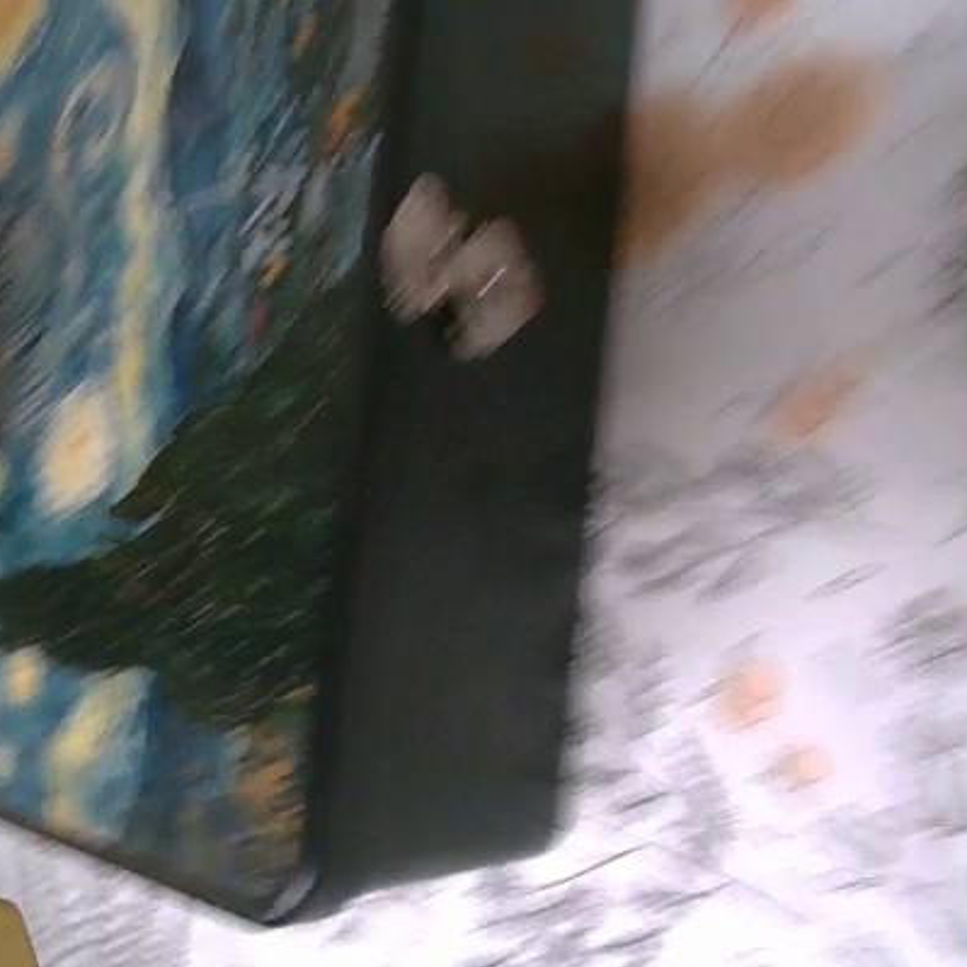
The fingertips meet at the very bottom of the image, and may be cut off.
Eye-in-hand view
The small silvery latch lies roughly 12.5 cm from the fingertips.
